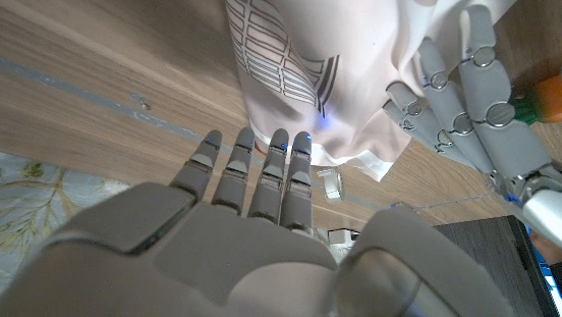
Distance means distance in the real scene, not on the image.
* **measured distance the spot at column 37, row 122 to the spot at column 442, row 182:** 0.64 metres
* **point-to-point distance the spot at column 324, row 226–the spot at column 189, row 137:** 0.59 metres
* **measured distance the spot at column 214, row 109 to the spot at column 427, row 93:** 0.21 metres
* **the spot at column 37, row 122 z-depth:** 0.30 metres
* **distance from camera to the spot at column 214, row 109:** 0.27 metres
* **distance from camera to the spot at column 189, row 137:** 0.32 metres
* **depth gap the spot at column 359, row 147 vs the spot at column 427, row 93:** 0.08 metres
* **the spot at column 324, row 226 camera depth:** 0.77 metres
